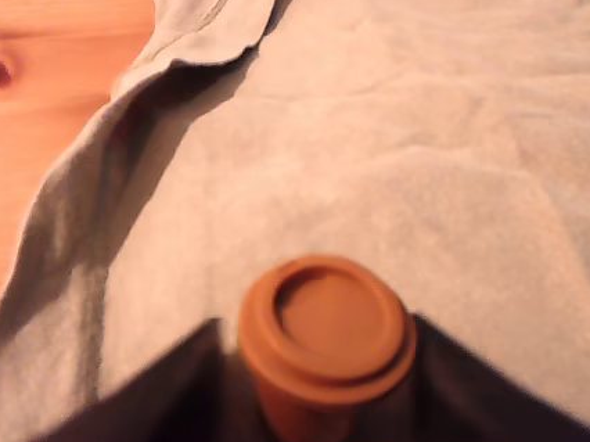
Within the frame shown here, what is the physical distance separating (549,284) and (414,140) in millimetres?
61

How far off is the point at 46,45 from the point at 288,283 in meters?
0.177

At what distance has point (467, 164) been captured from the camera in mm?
181

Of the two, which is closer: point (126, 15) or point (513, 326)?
point (513, 326)

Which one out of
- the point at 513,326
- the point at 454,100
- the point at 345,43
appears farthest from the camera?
the point at 345,43

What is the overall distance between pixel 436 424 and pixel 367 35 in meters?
0.167

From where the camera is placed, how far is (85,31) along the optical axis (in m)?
0.245

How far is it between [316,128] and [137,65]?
61 mm

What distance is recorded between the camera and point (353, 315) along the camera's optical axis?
0.106 meters

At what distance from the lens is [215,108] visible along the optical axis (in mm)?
199

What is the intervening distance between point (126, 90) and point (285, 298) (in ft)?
0.302

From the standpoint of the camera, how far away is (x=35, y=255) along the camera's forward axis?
14.1 cm

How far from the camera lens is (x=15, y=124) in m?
0.199

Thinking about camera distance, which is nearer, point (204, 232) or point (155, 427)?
point (155, 427)

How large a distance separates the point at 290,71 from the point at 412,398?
130 millimetres

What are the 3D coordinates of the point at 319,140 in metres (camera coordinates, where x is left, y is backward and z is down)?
(-0.007, -0.188, -0.024)

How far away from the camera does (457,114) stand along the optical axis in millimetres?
200

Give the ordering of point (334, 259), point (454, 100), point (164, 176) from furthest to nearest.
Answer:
point (454, 100), point (164, 176), point (334, 259)

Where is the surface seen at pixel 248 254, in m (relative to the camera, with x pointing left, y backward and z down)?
(0.011, -0.154, 0.008)

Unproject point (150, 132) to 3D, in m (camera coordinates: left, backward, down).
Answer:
(0.043, -0.184, -0.026)

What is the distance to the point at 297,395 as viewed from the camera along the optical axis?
0.314 ft

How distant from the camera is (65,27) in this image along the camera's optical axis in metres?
0.247

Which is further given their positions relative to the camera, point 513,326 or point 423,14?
point 423,14
